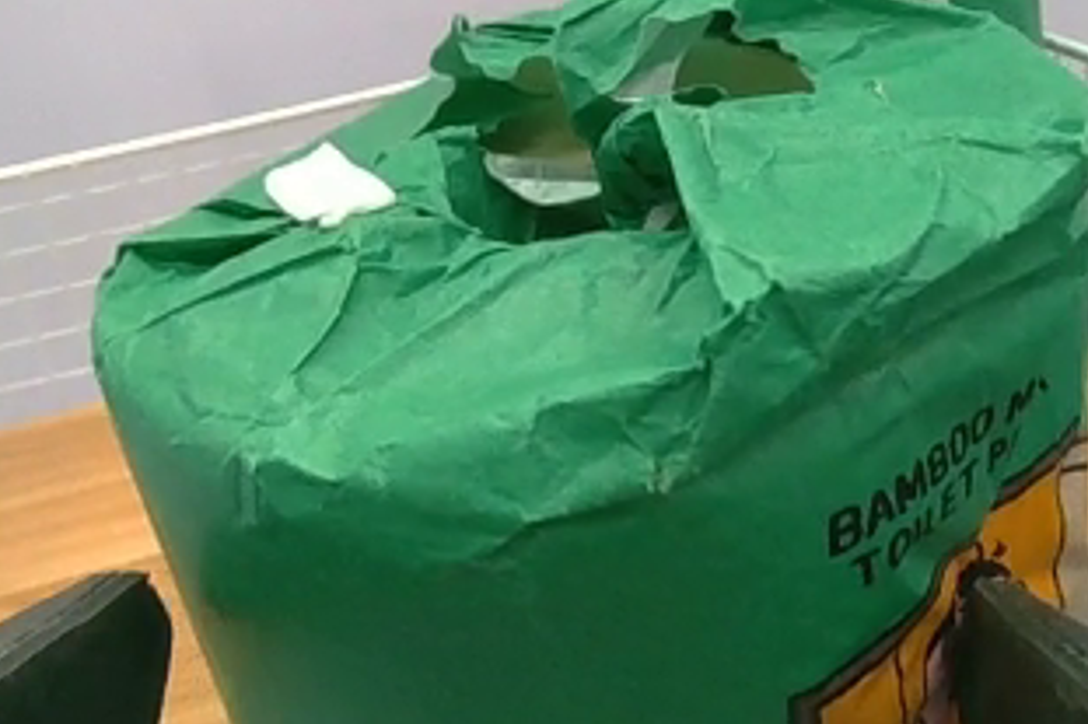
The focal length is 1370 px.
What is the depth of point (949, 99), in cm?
13.5
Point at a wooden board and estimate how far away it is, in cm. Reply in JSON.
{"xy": [36, 508], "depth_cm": 33.9}
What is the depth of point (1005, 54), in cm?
13.9
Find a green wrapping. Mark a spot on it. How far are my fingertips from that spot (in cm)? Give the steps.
Where the fingertips would meet: at (541, 619), depth: about 14.9 cm
Green wrapping: at (578, 501), depth: about 10.8 cm
Ahead = object depth - fingertip depth = 10.8 - 14.9 = -4.1 cm
Right of the fingertips: about 0.5 cm
Down from the fingertips: about -1.4 cm
Total distance = sqrt(ahead^2 + right^2 + down^2) = sqrt((-4.1)^2 + 0.5^2 + (-1.4)^2) = 4.4 cm
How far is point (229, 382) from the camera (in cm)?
12.0
